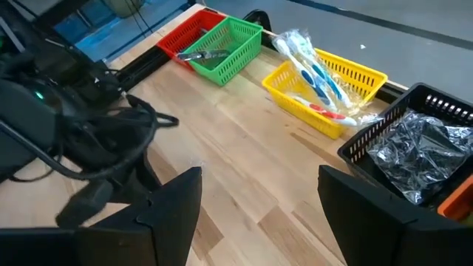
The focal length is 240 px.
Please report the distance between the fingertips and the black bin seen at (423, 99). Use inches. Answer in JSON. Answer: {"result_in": 12.6}
